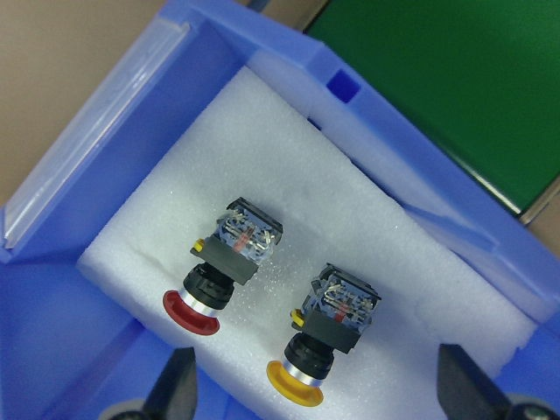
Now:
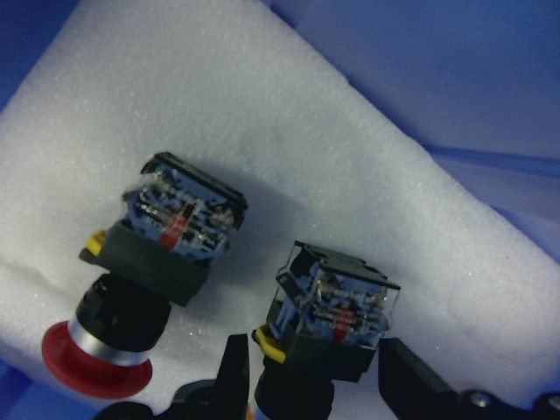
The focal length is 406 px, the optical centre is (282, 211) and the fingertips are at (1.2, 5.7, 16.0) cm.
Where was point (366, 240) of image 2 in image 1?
[358, 260]
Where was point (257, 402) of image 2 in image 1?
[285, 354]
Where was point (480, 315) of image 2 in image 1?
[439, 321]
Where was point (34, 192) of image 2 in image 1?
[164, 214]
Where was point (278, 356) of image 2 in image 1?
[300, 322]
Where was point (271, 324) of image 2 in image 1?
[302, 308]
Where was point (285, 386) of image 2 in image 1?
[299, 343]
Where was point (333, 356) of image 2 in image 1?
[333, 331]
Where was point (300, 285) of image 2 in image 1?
[322, 285]
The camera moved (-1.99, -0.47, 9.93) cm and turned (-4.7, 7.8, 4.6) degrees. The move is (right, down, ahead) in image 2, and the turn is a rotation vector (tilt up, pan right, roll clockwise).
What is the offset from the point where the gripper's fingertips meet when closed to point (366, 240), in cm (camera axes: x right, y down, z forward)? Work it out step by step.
In image 1: (358, 260)
Lens distortion: small
Without the rotation = (358, 260) rotated by (4.7, -7.8, -4.6) degrees = (304, 222)
Parallax in x = 304 - 366 = -62 px
Pixels from centre = 304 - 282 = 22 px
Depth = (focal length × move right - pixels from centre × move ahead) / parallax = (406 × (-1.99) - 22 × 9.93) / (-62) = (-807.94 - 218.46) / (-62) = -1026.4 / (-62) = 16.6 cm
Right of the camera = (x - centre x) × depth / focal length = (366 - 282) × 16.6 / 406 = 3.4 cm
Down from the camera = (y - centre y) × depth / focal length = (240 - 211) × 16.6 / 406 = 1.2 cm
Offset = (right, down, depth) - fingertips = (3.4, 1.2, 16.6) - (1.2, 5.7, 16.0) = (2.2, -4.5, 0.6) cm
Between the fingers? no
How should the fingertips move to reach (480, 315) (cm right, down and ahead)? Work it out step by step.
In image 1: (439, 321)
Lens distortion: small
Without the rotation = (439, 321) rotated by (4.7, -7.8, -4.6) degrees = (383, 272)
Parallax in x = 383 - 480 = -97 px
Pixels from centre = 383 - 282 = 101 px
Depth = (focal length × move right - pixels from centre × move ahead) / parallax = (406 × (-1.99) - 101 × 9.93) / (-97) = (-807.94 - 1002.93) / (-97) = -1810.87 / (-97) = 18.7 cm
Right of the camera = (x - centre x) × depth / focal length = (480 - 282) × 18.7 / 406 = 9.1 cm
Down from the camera = (y - centre y) × depth / focal length = (315 - 211) × 18.7 / 406 = 4.8 cm
Offset = (right, down, depth) - fingertips = (9.1, 4.8, 18.7) - (1.2, 5.7, 16.0) = (7.9, -0.9, 2.7) cm
Between the fingers? no
